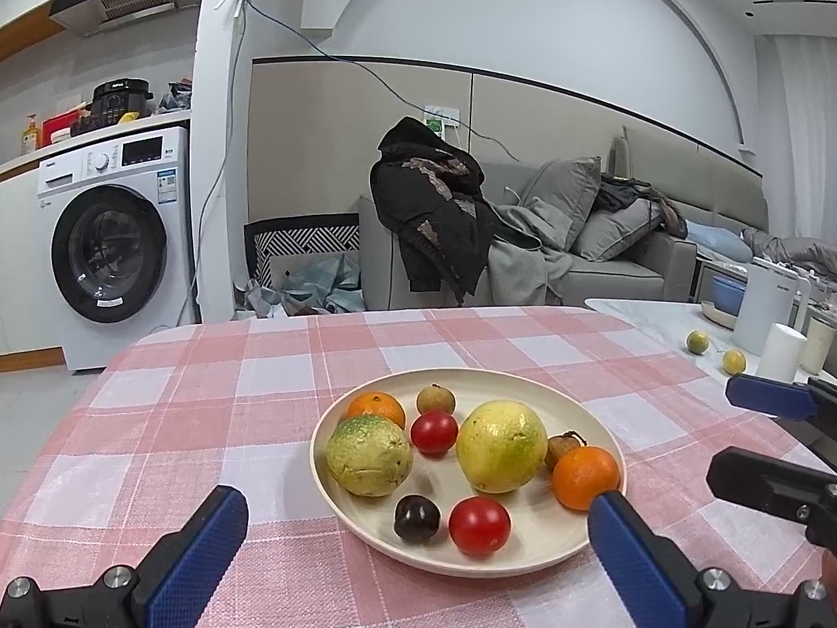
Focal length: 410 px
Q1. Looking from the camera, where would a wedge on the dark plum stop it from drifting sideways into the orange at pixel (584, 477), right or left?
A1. right

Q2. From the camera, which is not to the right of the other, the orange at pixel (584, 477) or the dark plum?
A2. the dark plum

